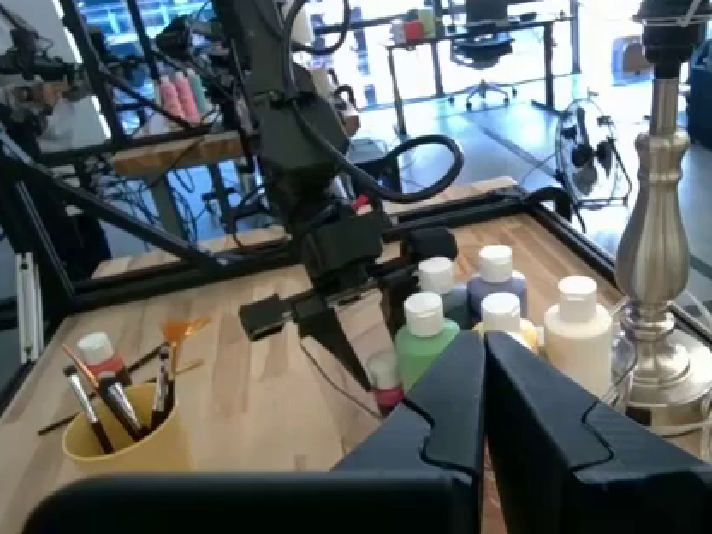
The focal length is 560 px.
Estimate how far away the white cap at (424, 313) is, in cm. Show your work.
True span ≈ 3.0 cm
Opposite edges: (424, 293), (424, 336)
Span in pixels = 336 - 293 = 43 px
Depth = focal length * true span / span in pixels = 560 * 3.0 / 43 = 39.1 cm
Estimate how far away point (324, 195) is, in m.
0.45
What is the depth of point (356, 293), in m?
0.44
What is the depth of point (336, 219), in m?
0.43
